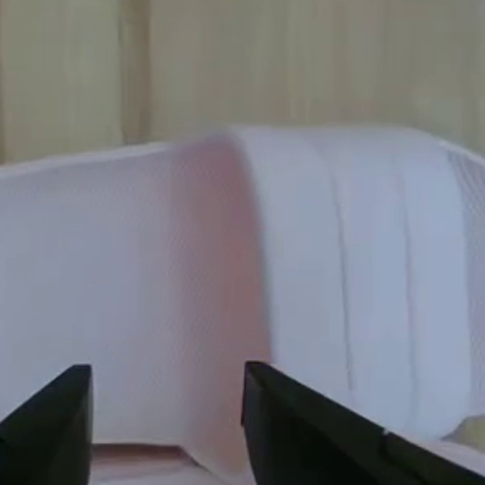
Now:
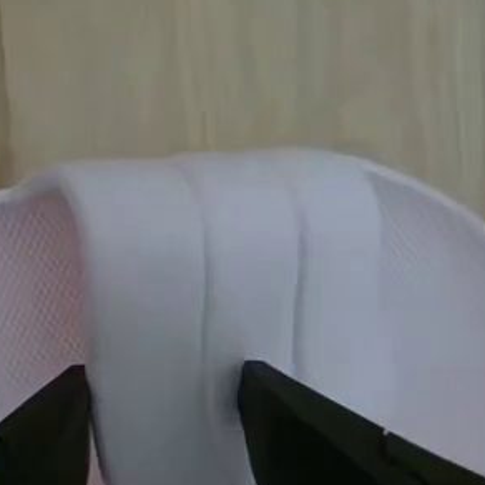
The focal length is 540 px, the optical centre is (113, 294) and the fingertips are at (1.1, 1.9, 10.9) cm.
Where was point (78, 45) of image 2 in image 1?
[210, 27]
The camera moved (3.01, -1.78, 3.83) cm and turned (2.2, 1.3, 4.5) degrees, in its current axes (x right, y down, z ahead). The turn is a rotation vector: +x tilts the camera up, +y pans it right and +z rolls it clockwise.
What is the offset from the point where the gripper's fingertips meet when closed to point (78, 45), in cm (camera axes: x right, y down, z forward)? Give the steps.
Same point in image 1: (210, 27)
Lens distortion: small
Corrected for the turn = (210, 27) rotated by (-2.2, -1.3, -4.5) degrees = (176, 47)
Parallax in x = 176 − 78 = 98 px
Pixels from centre = 176 − 113 = 63 px
Depth = (focal length × move right − pixels from centre × move ahead) ÷ parallax = (540 × 3.01 − 63 × 3.83) ÷ 98 = (1625.4 − 241.29) ÷ 98 = 1384.11 ÷ 98 = 14.1 cm
Right of the camera = (x − centre x) × depth ÷ focal length = (78 − 113) × 14.1 ÷ 540 = -0.9 cm
Down from the camera = (y − centre y) × depth ÷ focal length = (45 − 294) × 14.1 ÷ 540 = -6.5 cm
From the fingertips = (right, down, depth) − fingertips = (-0.9, -6.5, 14.1) − (1.1, 1.9, 10.9) = (-2.0, -8.4, 3.2) cm
Would closing now pinch that exact spot? no
